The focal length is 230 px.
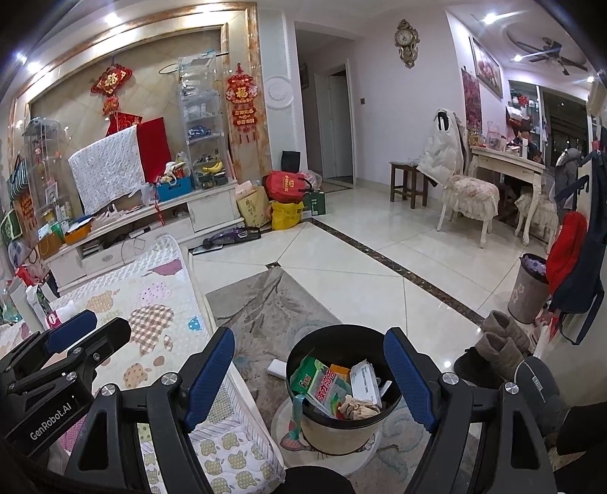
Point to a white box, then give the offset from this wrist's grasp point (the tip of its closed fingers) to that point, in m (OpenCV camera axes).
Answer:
[365,381], offset (0.110, 0.171, 0.262)

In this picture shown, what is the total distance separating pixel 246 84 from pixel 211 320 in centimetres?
220.7

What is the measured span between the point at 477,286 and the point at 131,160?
9.117 ft

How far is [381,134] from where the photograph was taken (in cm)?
257.8

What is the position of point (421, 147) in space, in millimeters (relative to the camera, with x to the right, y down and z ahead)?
(1303, -1379, 2144)

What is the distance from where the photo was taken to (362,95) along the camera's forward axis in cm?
251.8

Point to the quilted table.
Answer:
(160,316)

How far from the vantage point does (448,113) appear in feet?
4.293

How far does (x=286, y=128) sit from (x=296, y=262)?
1.518m

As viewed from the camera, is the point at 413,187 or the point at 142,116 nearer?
the point at 142,116

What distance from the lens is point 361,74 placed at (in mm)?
2330

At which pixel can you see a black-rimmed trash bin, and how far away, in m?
(343,425), 0.273 m

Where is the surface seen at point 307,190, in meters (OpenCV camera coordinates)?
(0.016, -0.674, 1.920)

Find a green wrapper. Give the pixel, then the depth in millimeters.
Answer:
(322, 384), 362 millimeters

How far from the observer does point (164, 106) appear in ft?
4.727

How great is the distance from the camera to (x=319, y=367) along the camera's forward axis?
15.38 inches

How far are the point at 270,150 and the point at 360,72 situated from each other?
195.6cm

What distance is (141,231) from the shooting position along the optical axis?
1.546 meters

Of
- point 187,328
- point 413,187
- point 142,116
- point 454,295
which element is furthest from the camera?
point 413,187

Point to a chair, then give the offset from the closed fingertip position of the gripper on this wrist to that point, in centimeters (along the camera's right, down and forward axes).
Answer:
(462, 190), offset (119.2, -64.3, 128.3)

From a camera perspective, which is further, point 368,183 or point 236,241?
point 368,183

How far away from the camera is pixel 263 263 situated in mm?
1533
